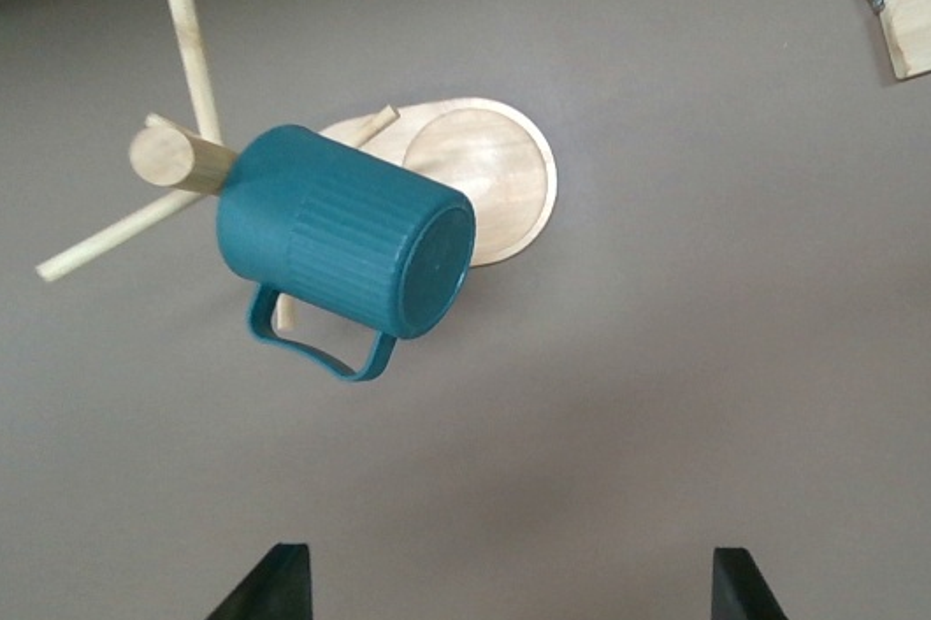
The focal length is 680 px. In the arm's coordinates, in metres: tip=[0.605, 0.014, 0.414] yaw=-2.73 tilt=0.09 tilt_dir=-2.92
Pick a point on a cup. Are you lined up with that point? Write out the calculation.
Cup: at (346, 246)
Going straight down, the gripper lands at: (503, 326)
Gap right in the picture ≈ -0.071 m
Gap up in the picture ≈ 0.073 m
Picture right, in the arm's axes = (cos(yaw), sin(yaw)) = (cos(-2.73), sin(-2.73)) = (-0.916, -0.400)
Picture up, in the arm's axes = (-sin(yaw), cos(yaw)) = (0.400, -0.916)
Move = gap right × picture right + gap up × picture up = -0.071 × (-0.916, -0.400) + 0.073 × (0.400, -0.916) = (0.094, -0.038) m
New position = tip + move = (0.605, 0.014) + (0.094, -0.038) = (0.699, -0.024) m
Length of the move = √(0.094² + (-0.038)²) = 0.101 m
Lined up (within 0.02 m)? 0.101 ≥ 0.02, so no
